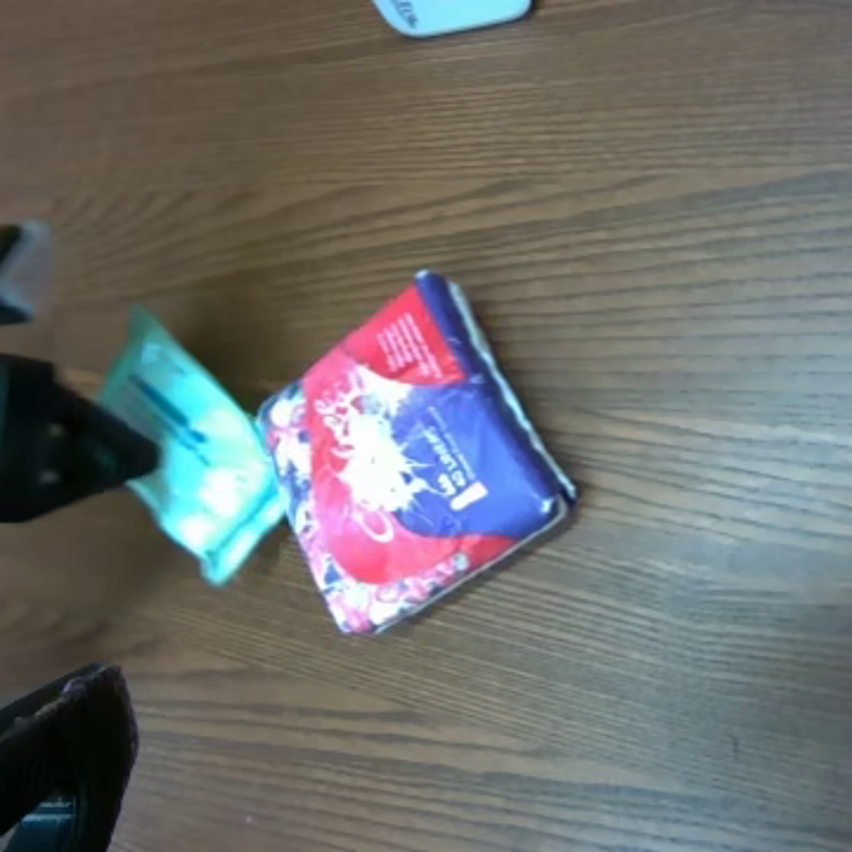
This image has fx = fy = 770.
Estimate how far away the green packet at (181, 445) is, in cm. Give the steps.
Real size ≈ 12.5 cm
Opposite edges: (112, 367), (261, 535)
Size in pixels = √((261 - 112)² + (535 - 367)²) = 225 px
Depth = focal length × real size / size in pixels = 770 × 12.5 / 225 = 42.8 cm
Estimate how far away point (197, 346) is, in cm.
48.5
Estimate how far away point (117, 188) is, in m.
0.534
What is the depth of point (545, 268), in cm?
39.9
